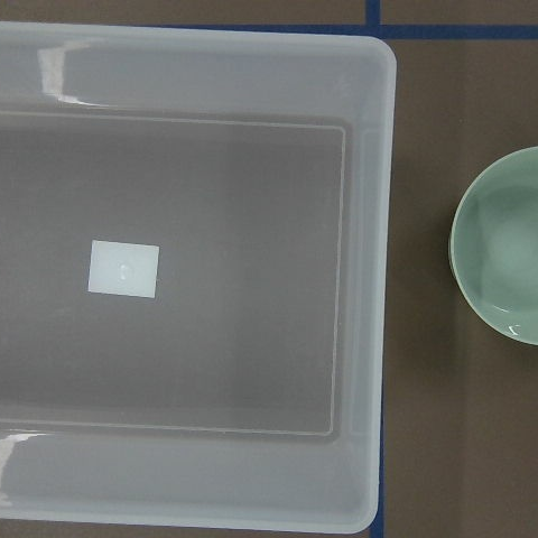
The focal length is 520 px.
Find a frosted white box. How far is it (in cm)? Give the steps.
Pixel: (122, 268)
Edges: (89, 266), (156, 272)
Apparent size = √((156 - 89)² + (272 - 266)²) = 67 px
True size ≈ 4.5 cm
Depth = focal length · true size / apparent size = 520 · 4.5 / 67 = 34.9 cm
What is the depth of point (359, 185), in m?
0.35
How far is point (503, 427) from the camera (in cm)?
35.1
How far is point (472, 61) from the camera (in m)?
0.35
